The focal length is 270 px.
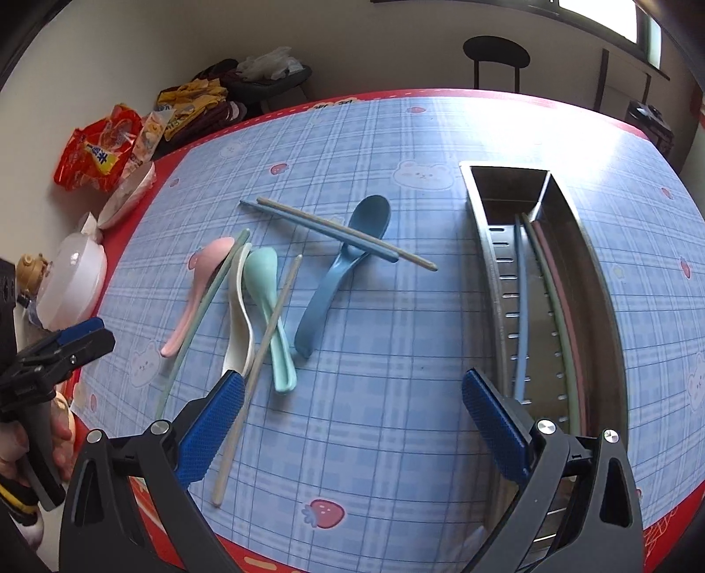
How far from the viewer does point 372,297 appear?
0.688ft

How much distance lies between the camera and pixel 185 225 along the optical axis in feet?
1.08

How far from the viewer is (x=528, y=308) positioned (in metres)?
0.17

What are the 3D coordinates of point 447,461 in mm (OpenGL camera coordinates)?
(63, -108, -142)

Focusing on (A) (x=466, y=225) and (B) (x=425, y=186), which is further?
(B) (x=425, y=186)

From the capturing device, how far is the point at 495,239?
0.21 meters

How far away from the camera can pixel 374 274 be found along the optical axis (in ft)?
0.72

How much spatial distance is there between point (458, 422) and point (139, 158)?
0.90 m

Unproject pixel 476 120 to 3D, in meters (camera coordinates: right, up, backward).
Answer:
(0.178, 0.244, -0.298)

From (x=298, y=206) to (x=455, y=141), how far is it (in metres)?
0.21

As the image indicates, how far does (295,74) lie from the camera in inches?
28.42

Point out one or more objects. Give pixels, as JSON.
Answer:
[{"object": "tray", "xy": [494, 247]}]

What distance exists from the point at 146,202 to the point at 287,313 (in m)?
0.47

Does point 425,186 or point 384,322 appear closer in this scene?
point 384,322

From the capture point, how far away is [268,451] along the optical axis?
0.557ft

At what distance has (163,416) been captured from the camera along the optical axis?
0.20 metres

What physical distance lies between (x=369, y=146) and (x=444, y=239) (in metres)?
0.17
